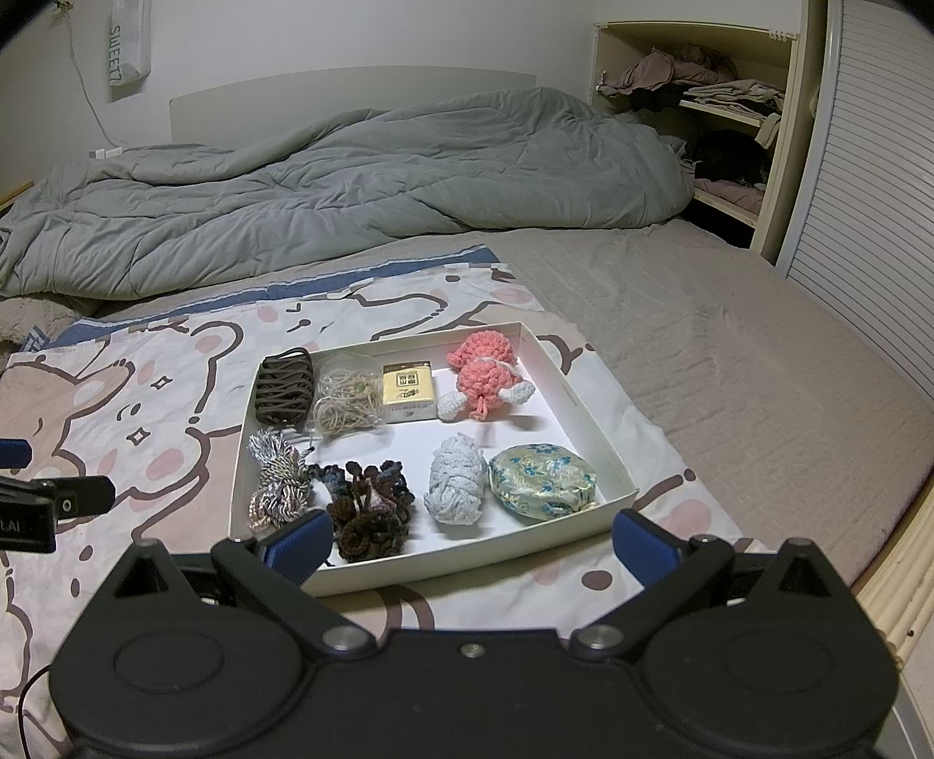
(1) How wide is the yellow card box near (x=407, y=386), so I know how far to open the claw?
A) 28 mm
B) 97 mm
C) 183 mm
D) 52 mm
Solution: D
(2) What's the camera depth reading for the grey duvet near (x=157, y=219)?
A) 392 mm
B) 680 mm
Solution: B
